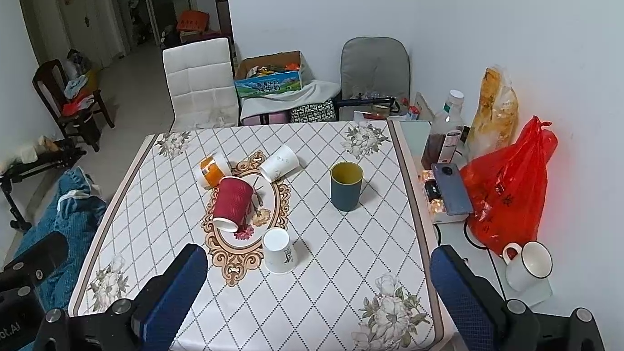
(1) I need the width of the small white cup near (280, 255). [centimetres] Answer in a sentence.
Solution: Side to side, the width of the small white cup near (280, 255) is about 5.6 centimetres.
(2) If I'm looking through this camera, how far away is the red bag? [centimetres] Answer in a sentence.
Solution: The range from the camera to the red bag is 48.6 centimetres.
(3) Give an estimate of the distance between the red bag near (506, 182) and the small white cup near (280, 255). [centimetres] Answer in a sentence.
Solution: The distance from the red bag near (506, 182) to the small white cup near (280, 255) is 48.3 centimetres.
